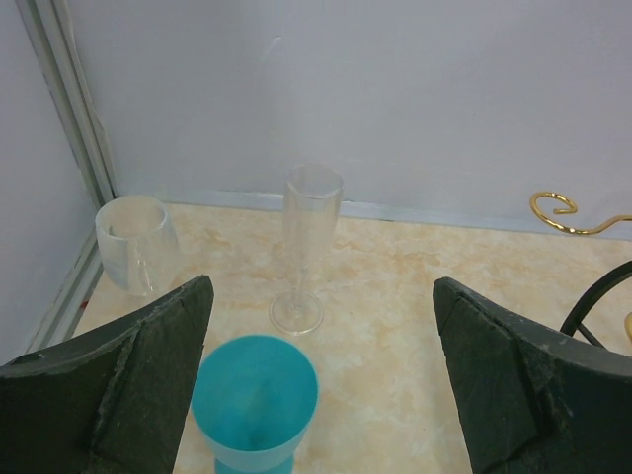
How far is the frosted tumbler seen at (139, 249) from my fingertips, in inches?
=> 9.3
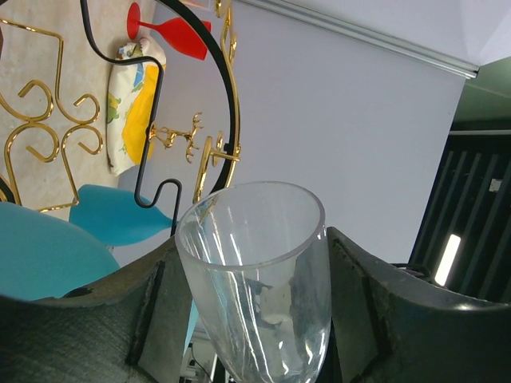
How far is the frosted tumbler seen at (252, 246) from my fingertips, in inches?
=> 0.4
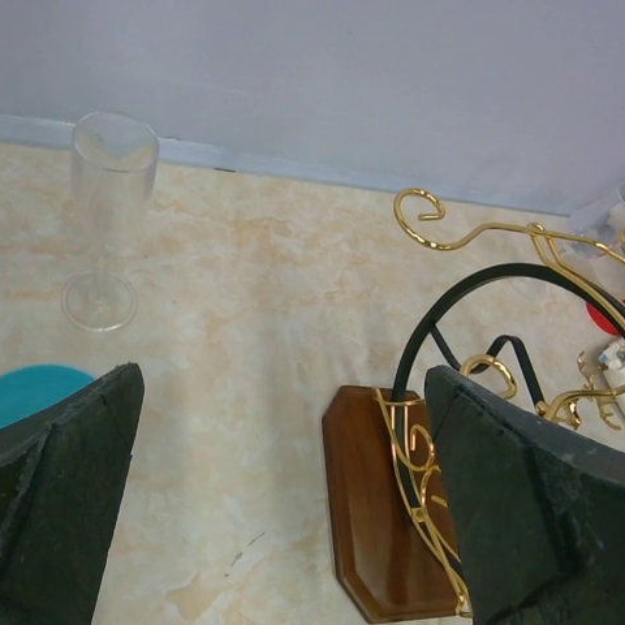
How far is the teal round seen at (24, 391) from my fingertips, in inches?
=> 9.7
